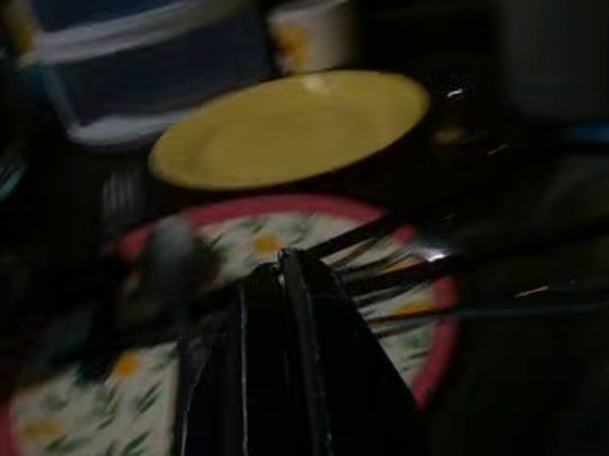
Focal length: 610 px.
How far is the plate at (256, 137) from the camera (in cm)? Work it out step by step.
Actual size ≈ 21.6 cm
Endpoints: (150, 164), (426, 95)
Apparent size = √((426 − 150)² + (164 − 95)²) = 284 px
Depth = focal length × actual size ÷ apparent size = 610 × 21.6 ÷ 284 = 46.4 cm
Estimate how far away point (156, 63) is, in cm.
58.7
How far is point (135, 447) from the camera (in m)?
0.226
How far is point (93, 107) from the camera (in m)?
0.615
